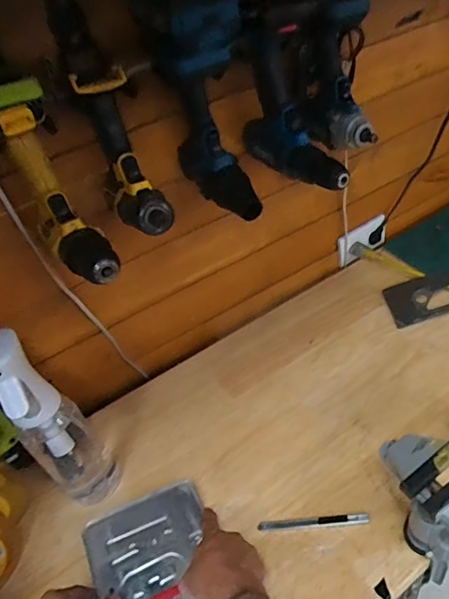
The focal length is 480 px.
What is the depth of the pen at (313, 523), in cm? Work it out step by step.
Edges: (257, 528), (369, 517)
Physical size across the view ≈ 13.8 cm
Apparent size = √((369 - 257)² + (528 - 517)²) = 113 px
Depth = focal length · physical size / apparent size = 480 · 13.8 / 113 = 58.6 cm
